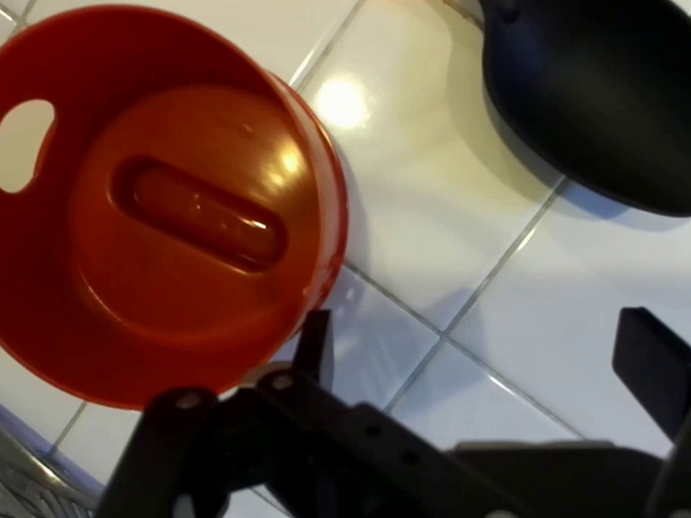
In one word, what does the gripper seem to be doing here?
Grasping
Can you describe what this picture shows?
A robot gripper is held over a white tiled surface with a red plastic container, part of a black utensil and some metal cutlery at the edge.
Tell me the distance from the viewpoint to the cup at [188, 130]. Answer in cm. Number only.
22
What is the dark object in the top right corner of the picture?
A black spoon-like kitchen utensil
